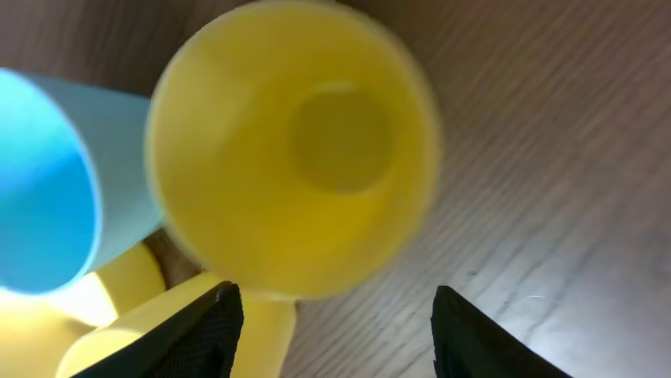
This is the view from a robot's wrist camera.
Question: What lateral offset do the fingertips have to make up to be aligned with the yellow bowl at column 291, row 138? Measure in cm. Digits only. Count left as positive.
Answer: 2.0

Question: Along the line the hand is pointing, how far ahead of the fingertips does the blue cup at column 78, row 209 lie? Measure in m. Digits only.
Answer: 0.053

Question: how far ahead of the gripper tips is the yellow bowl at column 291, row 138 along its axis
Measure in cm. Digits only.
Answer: 8.6

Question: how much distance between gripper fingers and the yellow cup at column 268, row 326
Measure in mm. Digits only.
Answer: 69

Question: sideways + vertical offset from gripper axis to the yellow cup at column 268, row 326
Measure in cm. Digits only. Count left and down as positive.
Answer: (2.9, 4.8)

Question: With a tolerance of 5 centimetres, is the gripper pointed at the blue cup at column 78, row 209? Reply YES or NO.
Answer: NO

